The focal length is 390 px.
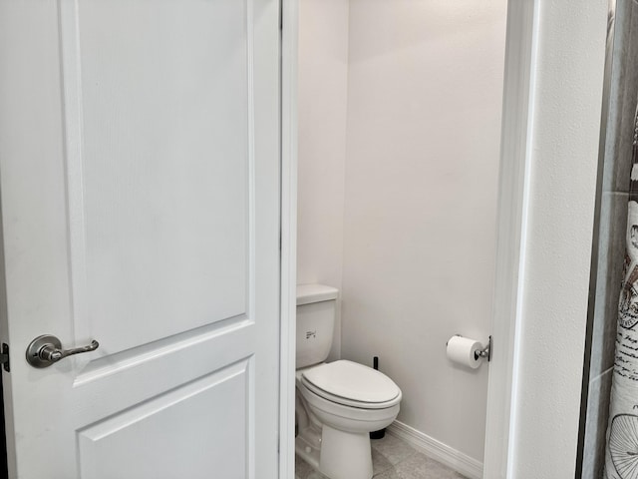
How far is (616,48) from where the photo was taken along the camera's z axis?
2.53ft

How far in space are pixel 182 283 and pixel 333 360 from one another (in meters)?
1.65

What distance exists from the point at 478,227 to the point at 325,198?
0.89 m

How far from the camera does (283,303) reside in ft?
4.29

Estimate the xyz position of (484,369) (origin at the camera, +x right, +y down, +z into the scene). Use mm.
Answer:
(756, 592, 1789)

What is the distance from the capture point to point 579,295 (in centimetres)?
80

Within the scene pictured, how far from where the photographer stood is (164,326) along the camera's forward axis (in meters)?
0.95

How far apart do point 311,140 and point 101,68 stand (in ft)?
4.90

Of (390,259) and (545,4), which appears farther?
(390,259)

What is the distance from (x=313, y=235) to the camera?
228cm

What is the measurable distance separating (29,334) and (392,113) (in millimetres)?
1876

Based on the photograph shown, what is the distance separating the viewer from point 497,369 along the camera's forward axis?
3.11ft

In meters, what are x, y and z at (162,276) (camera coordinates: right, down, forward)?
(-0.37, 0.09, 0.94)

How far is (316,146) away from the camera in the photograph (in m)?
2.25

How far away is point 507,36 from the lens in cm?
92

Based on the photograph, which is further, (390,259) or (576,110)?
(390,259)

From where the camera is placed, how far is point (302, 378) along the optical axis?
1925 millimetres

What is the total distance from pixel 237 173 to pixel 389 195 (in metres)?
1.21

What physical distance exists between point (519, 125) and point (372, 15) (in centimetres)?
165

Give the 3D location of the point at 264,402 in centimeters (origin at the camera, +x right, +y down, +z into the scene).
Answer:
(-17, 52, 126)

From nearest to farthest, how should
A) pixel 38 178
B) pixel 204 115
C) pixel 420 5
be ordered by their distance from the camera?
pixel 38 178, pixel 204 115, pixel 420 5

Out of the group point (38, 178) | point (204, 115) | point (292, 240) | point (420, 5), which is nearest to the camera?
point (38, 178)

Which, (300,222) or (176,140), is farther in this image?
(300,222)
